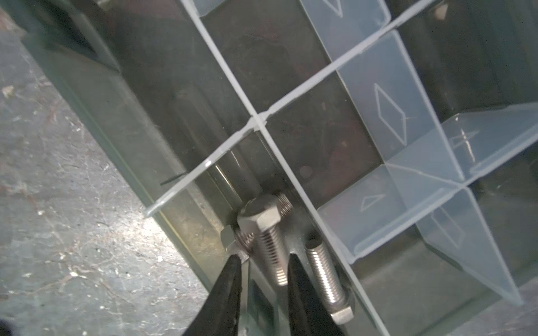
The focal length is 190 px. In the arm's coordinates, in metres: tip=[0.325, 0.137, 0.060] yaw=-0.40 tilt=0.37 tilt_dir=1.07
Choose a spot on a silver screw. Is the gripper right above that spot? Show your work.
Silver screw: pixel (270, 233)
Going straight down, the gripper lands at: (260, 245)
Offset right in the picture ≈ 0.005 m
Offset up in the picture ≈ 0.008 m
Picture right, in the arm's axes = (cos(yaw), sin(yaw)) = (cos(-0.40), sin(-0.40)) = (0.921, -0.389)
Picture up, in the arm's axes = (-sin(yaw), cos(yaw)) = (0.389, 0.921)
Move = offset right × picture right + offset up × picture up = 0.005 × (0.921, -0.389) + 0.008 × (0.389, 0.921) = (0.008, 0.005) m
Goal = tip + move = (0.325, 0.137) + (0.008, 0.005) = (0.333, 0.142) m
Distance to move = √(0.008² + 0.005²) = 0.009 m
Lined up (within 0.02 m)? 0.009 < 0.02, so yes
